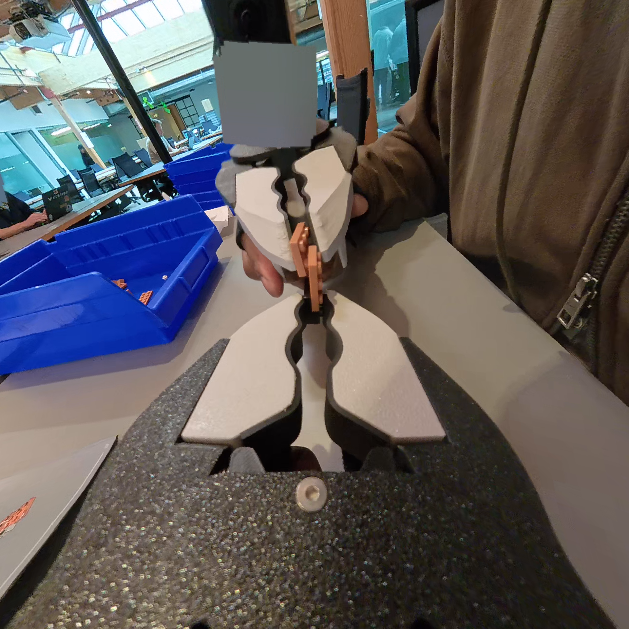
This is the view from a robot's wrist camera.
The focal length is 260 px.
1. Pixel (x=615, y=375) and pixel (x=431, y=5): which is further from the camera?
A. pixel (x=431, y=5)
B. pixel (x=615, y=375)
A. pixel (x=431, y=5)
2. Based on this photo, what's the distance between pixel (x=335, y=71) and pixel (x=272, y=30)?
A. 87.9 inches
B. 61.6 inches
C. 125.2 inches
B. 61.6 inches
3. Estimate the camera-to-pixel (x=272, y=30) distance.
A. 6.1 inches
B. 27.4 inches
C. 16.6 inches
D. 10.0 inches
A. 6.1 inches
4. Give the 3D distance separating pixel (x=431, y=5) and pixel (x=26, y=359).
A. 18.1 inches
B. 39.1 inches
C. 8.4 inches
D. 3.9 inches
B. 39.1 inches
